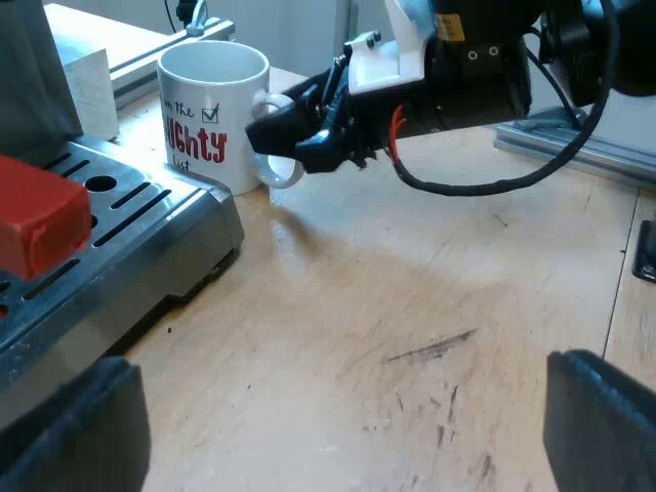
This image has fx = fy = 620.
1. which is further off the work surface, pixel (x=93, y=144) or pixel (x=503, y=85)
It's pixel (x=503, y=85).
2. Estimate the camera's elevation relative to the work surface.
The camera is at 27.7 cm.
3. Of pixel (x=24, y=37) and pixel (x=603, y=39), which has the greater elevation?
Pixel (x=603, y=39) is higher.
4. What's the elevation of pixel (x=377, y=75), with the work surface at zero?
Its height is 13.0 cm.
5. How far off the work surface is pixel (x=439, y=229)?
Its height is 0.0 cm.
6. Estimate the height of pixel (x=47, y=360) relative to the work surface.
It's 4.6 cm up.
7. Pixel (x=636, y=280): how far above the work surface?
Its height is 0.0 cm.
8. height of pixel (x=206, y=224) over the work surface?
It's 4.7 cm up.
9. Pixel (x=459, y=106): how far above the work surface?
Its height is 12.5 cm.
